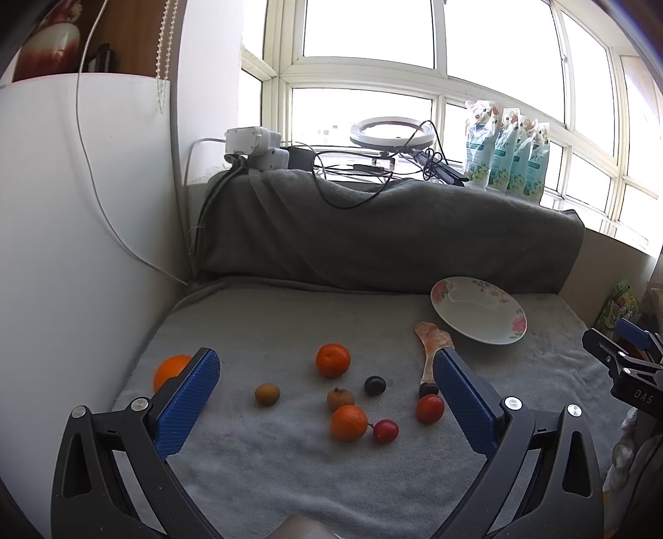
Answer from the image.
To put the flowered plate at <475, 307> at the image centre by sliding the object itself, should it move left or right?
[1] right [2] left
2
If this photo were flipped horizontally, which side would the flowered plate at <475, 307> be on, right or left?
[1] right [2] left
2
